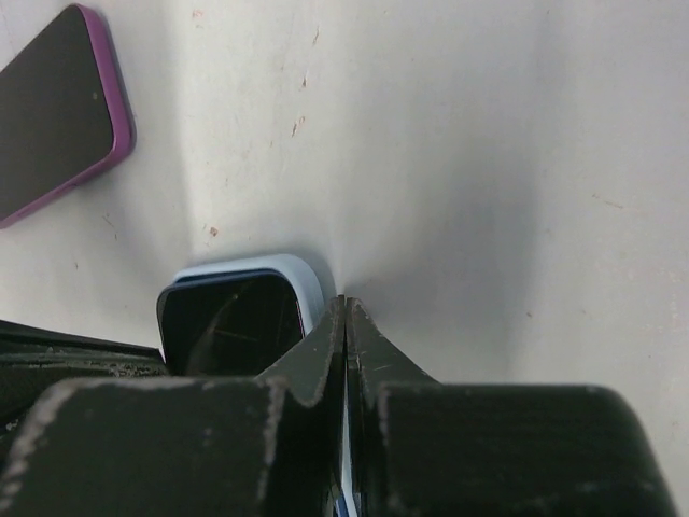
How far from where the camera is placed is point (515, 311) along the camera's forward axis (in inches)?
5.00

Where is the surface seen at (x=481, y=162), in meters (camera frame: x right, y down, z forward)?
(0.040, -0.030, 0.126)

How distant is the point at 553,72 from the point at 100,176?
0.662 ft

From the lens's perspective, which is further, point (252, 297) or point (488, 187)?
point (252, 297)

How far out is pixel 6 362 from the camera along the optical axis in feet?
0.427

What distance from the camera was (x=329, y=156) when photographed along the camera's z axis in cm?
14.9

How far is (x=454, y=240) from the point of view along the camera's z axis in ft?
0.434

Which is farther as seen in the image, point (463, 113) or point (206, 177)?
point (206, 177)

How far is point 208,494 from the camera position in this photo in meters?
0.030

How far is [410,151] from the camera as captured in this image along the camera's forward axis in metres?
0.135

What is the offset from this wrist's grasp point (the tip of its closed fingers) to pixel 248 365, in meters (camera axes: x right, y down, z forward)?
(-0.036, 0.022, 0.006)

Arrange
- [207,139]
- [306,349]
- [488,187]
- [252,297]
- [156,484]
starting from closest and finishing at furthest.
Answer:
[156,484] → [306,349] → [488,187] → [252,297] → [207,139]

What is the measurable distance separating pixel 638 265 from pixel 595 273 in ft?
0.034

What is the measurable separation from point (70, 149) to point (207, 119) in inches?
3.13

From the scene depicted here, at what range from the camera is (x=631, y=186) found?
0.110 meters

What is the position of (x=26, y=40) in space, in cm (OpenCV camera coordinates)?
(-17.1, -11.7, 22.1)

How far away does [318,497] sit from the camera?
6.5cm

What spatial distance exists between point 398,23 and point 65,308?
9.00 inches

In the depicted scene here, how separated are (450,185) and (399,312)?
45 mm

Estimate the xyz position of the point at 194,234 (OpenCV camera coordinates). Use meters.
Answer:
(-0.067, -0.012, 0.183)

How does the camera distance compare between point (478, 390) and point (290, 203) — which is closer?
point (478, 390)

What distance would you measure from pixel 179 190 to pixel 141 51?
64mm

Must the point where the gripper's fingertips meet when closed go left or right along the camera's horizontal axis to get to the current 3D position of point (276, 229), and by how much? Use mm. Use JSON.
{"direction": "left", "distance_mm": 27}

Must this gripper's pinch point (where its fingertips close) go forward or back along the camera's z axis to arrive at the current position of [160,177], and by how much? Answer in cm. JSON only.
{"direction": "forward", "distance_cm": 3.8}

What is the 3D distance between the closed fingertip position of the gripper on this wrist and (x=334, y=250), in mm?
21

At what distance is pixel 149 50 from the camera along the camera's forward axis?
182 millimetres

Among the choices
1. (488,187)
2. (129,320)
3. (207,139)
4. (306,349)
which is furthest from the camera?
(129,320)
